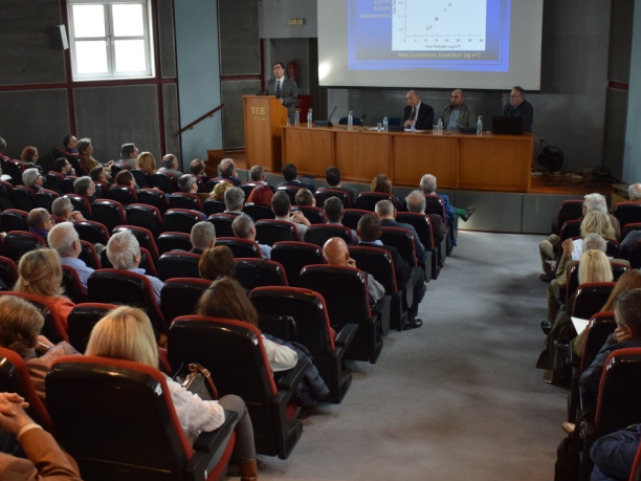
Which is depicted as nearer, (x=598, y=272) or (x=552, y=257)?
(x=598, y=272)

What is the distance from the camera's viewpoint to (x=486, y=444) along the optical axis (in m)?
4.10

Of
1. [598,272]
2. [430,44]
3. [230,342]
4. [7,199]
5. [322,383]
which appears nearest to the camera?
[230,342]

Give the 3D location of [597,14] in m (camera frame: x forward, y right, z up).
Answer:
(11.50, 4.03, 3.29)

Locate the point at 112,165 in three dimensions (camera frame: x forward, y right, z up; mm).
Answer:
(10724, -2858, 1034)

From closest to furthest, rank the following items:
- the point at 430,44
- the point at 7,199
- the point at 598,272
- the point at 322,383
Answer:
the point at 322,383 → the point at 598,272 → the point at 7,199 → the point at 430,44

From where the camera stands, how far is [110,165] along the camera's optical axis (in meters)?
10.6

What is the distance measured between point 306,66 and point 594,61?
539 cm

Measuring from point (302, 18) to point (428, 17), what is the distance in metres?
3.00

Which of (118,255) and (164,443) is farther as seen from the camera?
(118,255)

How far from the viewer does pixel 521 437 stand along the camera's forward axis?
4.20m

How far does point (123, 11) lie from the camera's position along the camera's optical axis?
13.7 meters

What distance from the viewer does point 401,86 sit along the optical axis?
12.2 m

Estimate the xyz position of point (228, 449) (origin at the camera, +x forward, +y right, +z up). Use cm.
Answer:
(323, -38, -87)

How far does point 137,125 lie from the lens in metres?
13.8

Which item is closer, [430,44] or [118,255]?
[118,255]

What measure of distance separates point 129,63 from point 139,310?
1180cm

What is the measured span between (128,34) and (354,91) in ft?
13.5

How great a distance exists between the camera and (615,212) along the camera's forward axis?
753 cm

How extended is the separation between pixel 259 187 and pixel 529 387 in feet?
12.4

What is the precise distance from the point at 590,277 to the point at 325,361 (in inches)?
66.9

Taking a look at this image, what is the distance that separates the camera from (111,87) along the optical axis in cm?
1355

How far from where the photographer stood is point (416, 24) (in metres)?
11.9
